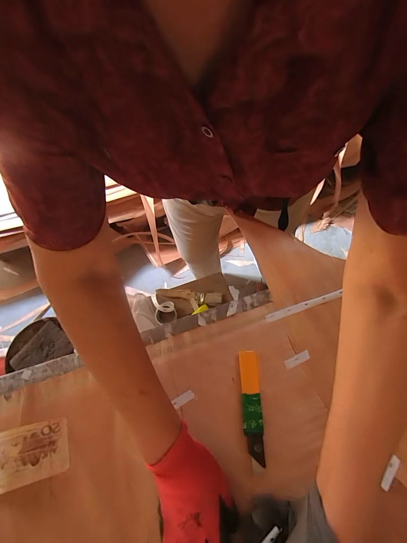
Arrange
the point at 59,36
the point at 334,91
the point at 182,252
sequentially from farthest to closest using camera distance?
the point at 182,252 → the point at 334,91 → the point at 59,36

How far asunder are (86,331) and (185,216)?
0.444 metres

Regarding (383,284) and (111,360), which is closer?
(383,284)

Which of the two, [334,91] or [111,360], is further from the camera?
[111,360]

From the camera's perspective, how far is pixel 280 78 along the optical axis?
159 mm

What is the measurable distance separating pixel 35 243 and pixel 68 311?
83 millimetres

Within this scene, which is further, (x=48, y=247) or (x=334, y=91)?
(x=48, y=247)

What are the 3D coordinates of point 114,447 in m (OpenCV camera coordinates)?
(-0.129, 0.254, 0.391)

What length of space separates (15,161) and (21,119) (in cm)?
3.9

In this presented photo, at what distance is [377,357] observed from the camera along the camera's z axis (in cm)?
26.3

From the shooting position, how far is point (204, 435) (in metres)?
0.396

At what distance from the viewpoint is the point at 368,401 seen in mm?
267

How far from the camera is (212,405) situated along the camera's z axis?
1.362ft

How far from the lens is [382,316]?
26.1 cm

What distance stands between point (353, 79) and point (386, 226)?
11.7 cm

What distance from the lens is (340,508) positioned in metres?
0.259

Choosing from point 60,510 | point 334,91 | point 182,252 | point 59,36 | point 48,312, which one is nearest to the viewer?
point 59,36

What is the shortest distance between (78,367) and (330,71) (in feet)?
1.624

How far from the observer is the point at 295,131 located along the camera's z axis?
9.08 inches

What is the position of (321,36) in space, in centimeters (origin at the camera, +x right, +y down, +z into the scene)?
(6.4, -12.7, 14.6)

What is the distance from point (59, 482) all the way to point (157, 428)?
19.4 cm

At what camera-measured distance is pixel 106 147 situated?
248 millimetres

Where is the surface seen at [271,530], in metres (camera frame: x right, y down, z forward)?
(0.078, 0.297, 0.310)
